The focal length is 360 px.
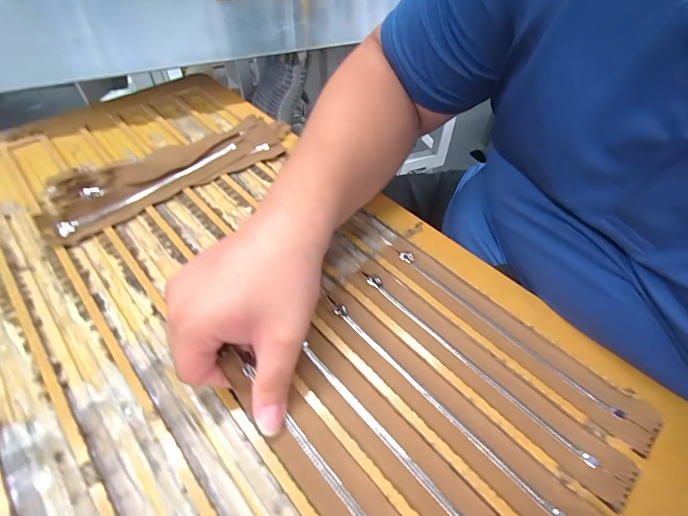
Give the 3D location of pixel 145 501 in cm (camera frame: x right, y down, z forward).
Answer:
(-11.4, 14.0, 20.8)

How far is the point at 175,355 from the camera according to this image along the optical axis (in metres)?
0.211

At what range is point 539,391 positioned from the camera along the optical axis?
0.251 meters

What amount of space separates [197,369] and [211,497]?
0.073 meters

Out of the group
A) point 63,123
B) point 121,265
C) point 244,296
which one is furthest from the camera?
point 63,123

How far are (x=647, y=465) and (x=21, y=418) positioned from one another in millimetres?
396

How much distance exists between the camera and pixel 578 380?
0.840ft

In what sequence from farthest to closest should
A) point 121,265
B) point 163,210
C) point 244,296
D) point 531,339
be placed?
point 163,210, point 121,265, point 531,339, point 244,296

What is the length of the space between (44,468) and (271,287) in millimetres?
175

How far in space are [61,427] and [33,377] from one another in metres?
0.049

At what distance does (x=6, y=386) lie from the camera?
0.249 metres

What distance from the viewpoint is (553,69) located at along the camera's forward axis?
0.218 metres

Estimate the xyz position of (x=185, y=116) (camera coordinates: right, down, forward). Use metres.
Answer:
(-0.209, -0.186, 0.478)

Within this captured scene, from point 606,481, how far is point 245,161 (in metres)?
0.410

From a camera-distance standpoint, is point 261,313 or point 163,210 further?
point 163,210

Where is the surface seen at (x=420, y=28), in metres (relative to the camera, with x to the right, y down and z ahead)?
(0.061, -0.185, 0.293)

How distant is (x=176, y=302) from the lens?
211mm

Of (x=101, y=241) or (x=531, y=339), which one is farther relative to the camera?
(x=101, y=241)

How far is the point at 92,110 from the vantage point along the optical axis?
463 millimetres

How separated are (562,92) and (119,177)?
0.377 meters

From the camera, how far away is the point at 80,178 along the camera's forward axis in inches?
13.21

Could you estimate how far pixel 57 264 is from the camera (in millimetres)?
316

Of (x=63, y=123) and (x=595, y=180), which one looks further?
(x=63, y=123)
